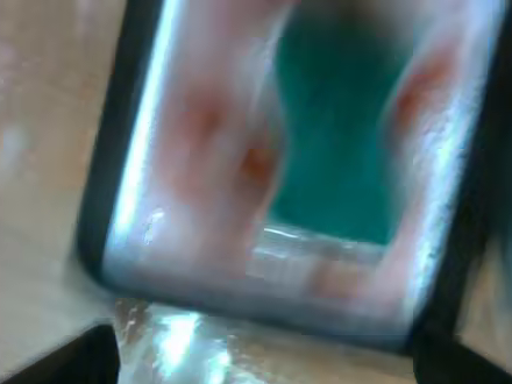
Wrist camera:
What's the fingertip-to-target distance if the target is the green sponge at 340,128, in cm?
14.0
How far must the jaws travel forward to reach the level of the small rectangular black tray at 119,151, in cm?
11.2
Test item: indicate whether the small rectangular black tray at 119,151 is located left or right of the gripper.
left
